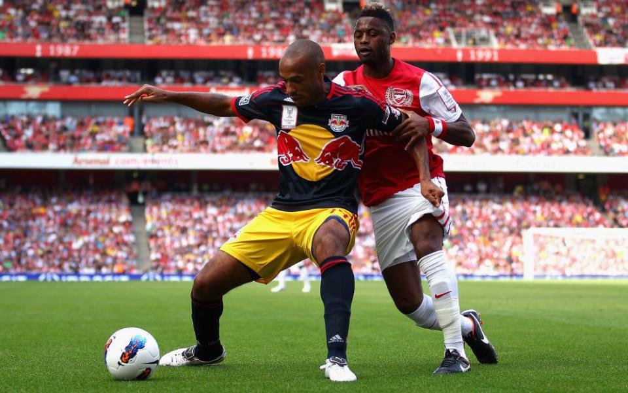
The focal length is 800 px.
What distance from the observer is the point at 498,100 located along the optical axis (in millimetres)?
41875

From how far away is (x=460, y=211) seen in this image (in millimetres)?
38875

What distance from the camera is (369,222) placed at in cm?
3709

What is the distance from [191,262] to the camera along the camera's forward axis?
35.6 m

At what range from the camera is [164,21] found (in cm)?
4238

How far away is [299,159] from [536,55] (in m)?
37.9

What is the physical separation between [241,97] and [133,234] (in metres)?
31.9

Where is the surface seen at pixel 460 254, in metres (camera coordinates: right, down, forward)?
(6.68, 2.62, 36.56)

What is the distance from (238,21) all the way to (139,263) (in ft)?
47.4

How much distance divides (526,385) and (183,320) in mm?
8395

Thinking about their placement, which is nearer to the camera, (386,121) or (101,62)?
(386,121)

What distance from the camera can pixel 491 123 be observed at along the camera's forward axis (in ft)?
138

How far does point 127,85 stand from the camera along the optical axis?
41.1 metres

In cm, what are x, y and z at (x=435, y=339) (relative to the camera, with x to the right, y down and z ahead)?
(143, 168, 945)

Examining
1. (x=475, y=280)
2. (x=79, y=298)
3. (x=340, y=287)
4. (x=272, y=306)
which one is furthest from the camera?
(x=475, y=280)

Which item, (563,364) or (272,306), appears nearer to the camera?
(563,364)

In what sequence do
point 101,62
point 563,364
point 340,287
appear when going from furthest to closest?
point 101,62 > point 563,364 > point 340,287

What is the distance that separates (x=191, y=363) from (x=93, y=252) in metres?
30.1

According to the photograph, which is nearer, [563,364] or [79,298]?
[563,364]

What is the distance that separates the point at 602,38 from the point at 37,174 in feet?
100

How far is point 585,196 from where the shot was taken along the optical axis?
42.0 metres

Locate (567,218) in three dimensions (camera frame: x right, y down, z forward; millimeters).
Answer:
(12507, 1065, 39688)

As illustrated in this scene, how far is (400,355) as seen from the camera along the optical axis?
7.57m
